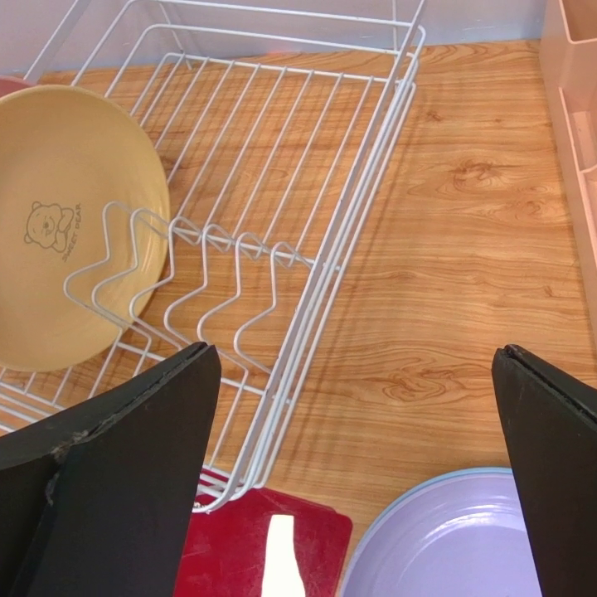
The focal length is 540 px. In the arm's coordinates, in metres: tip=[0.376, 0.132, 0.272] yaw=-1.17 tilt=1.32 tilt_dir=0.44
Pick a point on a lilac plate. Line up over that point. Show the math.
Lilac plate: at (440, 548)
Going straight down, the gripper lands at: (417, 470)
Offset right in the image ≈ 0.013 m
Offset up in the image ≈ -0.050 m
Image right, in the arm's axes = (cos(yaw), sin(yaw)) = (cos(-1.17), sin(-1.17)) = (0.390, -0.921)
Image up, in the arm's axes = (-sin(yaw), cos(yaw)) = (0.921, 0.390)
Move = offset right · image right + offset up · image up = 0.013 · (0.390, -0.921) + (-0.050) · (0.921, 0.390) = (-0.041, -0.031) m
Target = tip + move = (0.376, 0.132) + (-0.041, -0.031) = (0.335, 0.101) m
Length of the move = √((-0.041)² + (-0.031)²) = 0.051 m
Lined up before moving (within 0.02 m)? 0.051 ≥ 0.02, so no
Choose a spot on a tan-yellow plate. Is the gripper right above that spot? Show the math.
Tan-yellow plate: at (42, 225)
Going straight down, the gripper lands at: (417, 470)
Offset right in the image ≈ -0.246 m
Offset up in the image ≈ 0.157 m
Image right, in the arm's axes = (cos(yaw), sin(yaw)) = (cos(-1.17), sin(-1.17)) = (0.390, -0.921)
Image up, in the arm's axes = (-sin(yaw), cos(yaw)) = (0.921, 0.390)
Move = offset right · image right + offset up · image up = -0.246 · (0.390, -0.921) + 0.157 · (0.921, 0.390) = (0.049, 0.288) m
Target = tip + move = (0.376, 0.132) + (0.049, 0.288) = (0.425, 0.420) m
Length of the move = √(0.049² + 0.288²) = 0.292 m
Lined up (within 0.02 m)? 0.292 ≥ 0.02, so no
